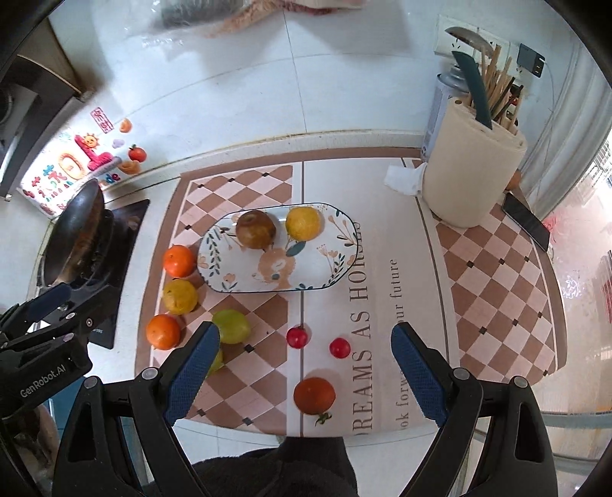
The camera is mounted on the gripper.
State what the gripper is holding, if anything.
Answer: The gripper is not holding anything.
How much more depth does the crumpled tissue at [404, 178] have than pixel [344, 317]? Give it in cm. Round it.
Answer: 8
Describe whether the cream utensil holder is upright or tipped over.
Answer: Standing upright
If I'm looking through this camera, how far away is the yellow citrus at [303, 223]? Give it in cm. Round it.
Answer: 36
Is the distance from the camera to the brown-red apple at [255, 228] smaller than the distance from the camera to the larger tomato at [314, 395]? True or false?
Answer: False
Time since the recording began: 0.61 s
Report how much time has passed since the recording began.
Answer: 0.61 s have passed since the recording began.
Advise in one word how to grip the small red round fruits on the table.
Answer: Gently
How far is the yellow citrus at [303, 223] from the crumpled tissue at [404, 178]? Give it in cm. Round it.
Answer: 24
